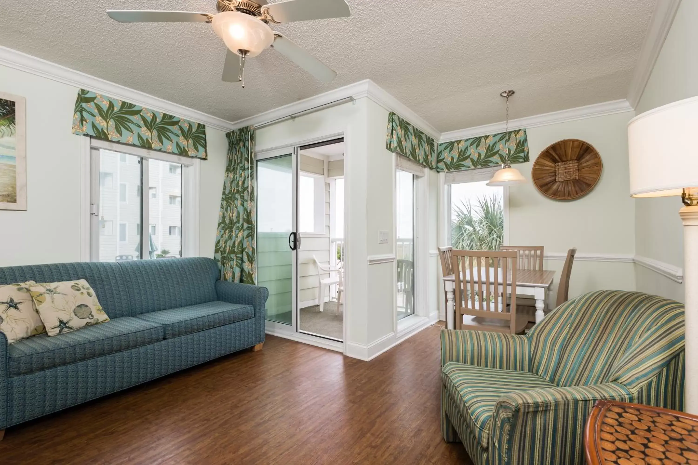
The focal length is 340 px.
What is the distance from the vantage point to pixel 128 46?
7.91 feet

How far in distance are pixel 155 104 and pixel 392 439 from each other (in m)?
3.53

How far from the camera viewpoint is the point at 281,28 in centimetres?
221

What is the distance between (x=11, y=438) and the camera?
191 centimetres

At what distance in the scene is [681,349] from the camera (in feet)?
3.76

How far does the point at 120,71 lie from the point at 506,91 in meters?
3.34

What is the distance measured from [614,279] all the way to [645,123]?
3299mm

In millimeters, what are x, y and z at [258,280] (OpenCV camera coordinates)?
(-1074, 565, 4043)

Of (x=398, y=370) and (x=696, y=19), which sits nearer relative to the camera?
(x=696, y=19)

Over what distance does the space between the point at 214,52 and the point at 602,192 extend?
3918 millimetres

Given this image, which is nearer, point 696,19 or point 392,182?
point 696,19

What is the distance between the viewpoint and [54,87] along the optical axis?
2.74 metres

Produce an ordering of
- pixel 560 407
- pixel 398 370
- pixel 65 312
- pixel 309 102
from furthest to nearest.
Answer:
pixel 309 102, pixel 398 370, pixel 65 312, pixel 560 407

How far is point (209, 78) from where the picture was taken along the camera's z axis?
9.56 ft

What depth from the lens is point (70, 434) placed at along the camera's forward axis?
76.9 inches

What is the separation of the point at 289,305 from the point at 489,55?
9.97 ft

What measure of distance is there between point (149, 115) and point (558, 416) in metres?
3.84

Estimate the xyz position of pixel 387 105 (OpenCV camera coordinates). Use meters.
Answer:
(0.38, -1.24, 3.34)

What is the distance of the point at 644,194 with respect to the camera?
106 cm

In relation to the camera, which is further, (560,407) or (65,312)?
(65,312)

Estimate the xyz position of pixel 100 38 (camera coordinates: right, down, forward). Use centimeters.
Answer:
(-168, -131, 231)

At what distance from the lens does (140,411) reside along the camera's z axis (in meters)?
2.22

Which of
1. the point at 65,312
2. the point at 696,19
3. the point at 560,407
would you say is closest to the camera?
the point at 560,407
